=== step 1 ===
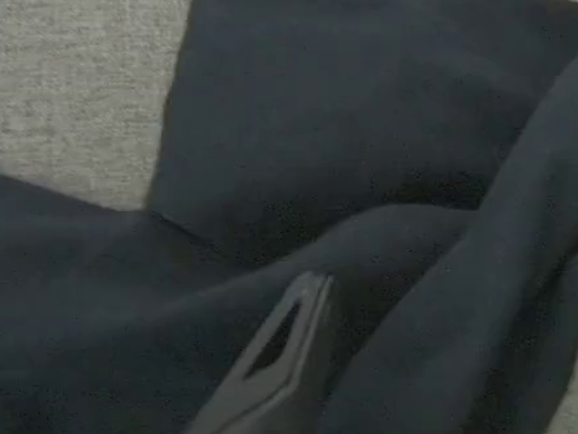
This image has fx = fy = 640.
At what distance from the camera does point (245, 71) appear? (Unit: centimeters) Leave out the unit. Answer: 16
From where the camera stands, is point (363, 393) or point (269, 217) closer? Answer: point (363, 393)
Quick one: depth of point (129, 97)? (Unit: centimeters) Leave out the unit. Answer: 17
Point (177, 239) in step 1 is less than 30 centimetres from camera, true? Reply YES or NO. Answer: YES.
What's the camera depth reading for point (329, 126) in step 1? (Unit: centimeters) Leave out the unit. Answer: 15
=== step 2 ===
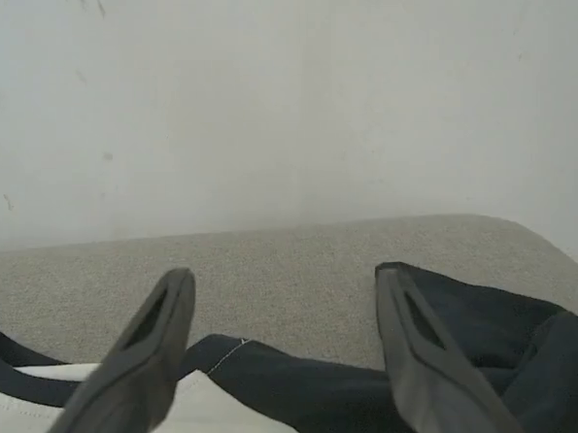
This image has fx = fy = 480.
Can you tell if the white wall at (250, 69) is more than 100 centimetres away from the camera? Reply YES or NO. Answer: NO.
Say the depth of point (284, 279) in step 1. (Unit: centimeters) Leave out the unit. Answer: 13
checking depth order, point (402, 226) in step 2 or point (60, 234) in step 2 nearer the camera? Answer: point (402, 226) in step 2
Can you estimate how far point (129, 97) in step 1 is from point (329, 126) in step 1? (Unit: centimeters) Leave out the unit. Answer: 5
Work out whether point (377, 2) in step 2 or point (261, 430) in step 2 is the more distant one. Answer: point (377, 2) in step 2
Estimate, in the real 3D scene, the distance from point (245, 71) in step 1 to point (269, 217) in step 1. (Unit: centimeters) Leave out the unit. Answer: 4
